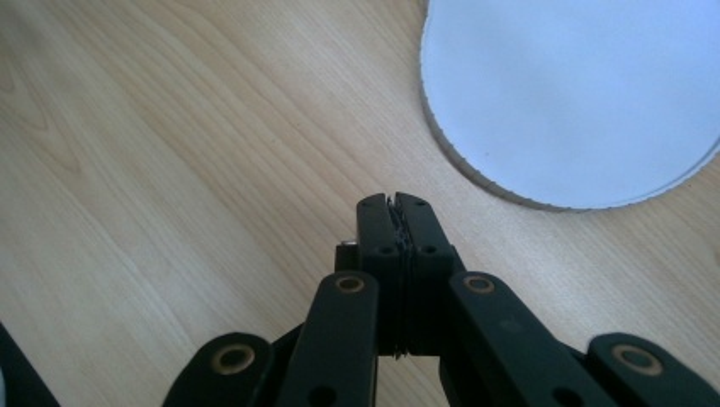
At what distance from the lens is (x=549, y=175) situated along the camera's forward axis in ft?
0.636

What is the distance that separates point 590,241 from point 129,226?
0.890ft

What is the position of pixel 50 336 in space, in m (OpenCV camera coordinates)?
(-0.193, 0.083, 0.228)

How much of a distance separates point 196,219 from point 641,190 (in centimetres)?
24.8

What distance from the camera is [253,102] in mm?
230

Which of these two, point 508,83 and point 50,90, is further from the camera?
point 50,90

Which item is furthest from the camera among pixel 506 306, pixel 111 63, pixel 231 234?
pixel 111 63

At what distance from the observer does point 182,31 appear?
0.789 feet

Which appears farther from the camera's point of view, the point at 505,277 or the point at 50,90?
the point at 50,90

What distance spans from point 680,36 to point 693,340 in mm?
161

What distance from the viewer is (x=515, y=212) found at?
0.676ft

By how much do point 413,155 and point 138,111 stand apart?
0.587 ft

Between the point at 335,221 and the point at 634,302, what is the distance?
16.7 cm

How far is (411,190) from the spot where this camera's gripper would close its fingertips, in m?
0.104

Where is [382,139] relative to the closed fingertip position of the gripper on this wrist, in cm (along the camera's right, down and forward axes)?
(0.5, -4.4, 10.6)

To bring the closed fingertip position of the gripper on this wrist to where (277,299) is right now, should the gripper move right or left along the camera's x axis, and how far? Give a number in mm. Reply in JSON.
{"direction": "left", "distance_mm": 56}

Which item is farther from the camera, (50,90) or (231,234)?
(50,90)

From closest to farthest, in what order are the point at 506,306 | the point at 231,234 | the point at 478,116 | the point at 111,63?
the point at 506,306, the point at 478,116, the point at 231,234, the point at 111,63

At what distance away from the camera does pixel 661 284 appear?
7.64 inches

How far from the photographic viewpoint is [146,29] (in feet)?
0.799

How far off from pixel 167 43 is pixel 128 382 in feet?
0.703

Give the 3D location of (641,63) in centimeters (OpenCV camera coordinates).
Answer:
(15.2, -7.5, 19.7)

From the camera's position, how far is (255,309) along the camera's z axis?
0.216 m

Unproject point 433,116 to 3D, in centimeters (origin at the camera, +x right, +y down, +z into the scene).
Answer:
(4.1, -4.8, 20.3)

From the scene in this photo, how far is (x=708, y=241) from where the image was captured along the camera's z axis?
0.194 metres

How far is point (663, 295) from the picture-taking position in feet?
0.635

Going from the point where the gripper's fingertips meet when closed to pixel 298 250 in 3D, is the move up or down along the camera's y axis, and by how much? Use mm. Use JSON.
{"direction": "down", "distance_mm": 21}
